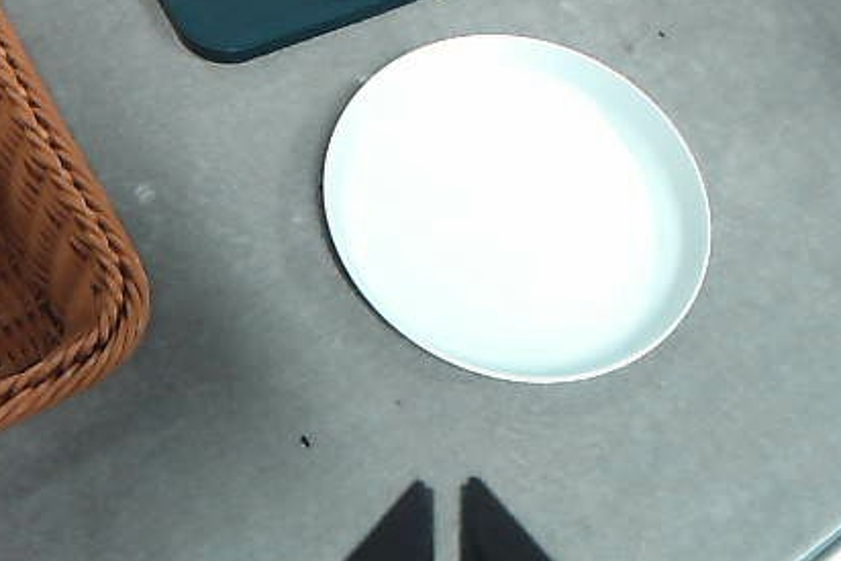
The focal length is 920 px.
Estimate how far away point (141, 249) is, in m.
0.409
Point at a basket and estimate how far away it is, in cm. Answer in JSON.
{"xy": [50, 298], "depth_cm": 37.6}
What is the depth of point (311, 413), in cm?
39.2
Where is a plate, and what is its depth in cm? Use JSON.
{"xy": [517, 207], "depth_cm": 45.0}
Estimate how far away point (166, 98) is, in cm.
44.3
